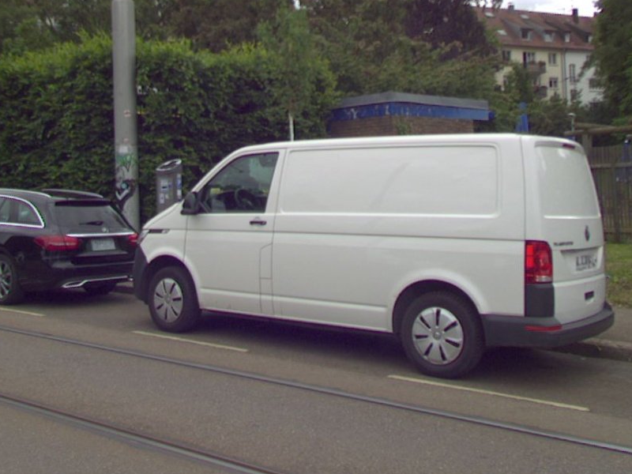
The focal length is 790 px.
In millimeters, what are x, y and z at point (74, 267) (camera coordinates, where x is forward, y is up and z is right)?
(9480, -357, -2941)

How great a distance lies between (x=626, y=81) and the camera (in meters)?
62.3

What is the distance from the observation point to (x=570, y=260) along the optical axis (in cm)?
623

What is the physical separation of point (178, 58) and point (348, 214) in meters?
7.94

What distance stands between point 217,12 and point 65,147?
19162 mm

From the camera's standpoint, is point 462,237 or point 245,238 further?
point 245,238

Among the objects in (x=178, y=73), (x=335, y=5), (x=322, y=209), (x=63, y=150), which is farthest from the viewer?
(x=335, y=5)

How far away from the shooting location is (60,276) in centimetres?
941

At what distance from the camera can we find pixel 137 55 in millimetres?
13775

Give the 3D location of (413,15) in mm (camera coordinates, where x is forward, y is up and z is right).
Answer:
(53300, 14678, 6619)

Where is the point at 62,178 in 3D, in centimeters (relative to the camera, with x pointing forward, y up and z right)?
(1498, 109, -493)

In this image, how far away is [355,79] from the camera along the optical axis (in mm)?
24936

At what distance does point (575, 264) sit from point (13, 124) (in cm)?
1258

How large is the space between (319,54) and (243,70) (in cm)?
209

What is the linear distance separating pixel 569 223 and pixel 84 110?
1084 cm

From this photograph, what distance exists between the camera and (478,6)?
5050 centimetres

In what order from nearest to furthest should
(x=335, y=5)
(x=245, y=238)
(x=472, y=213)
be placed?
(x=472, y=213) → (x=245, y=238) → (x=335, y=5)

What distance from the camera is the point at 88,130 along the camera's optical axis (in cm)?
1436

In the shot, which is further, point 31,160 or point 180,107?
point 31,160

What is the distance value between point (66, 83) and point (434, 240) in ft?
34.1

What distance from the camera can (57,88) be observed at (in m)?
14.9

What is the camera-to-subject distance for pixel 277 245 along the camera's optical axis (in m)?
7.25

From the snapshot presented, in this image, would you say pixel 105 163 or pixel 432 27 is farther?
pixel 432 27
